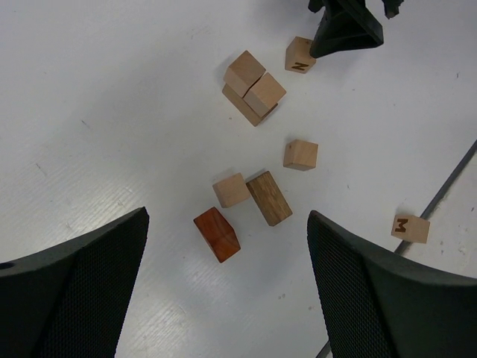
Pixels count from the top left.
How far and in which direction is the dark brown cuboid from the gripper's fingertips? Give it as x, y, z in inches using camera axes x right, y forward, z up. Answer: 1.7, 7.6, -0.1
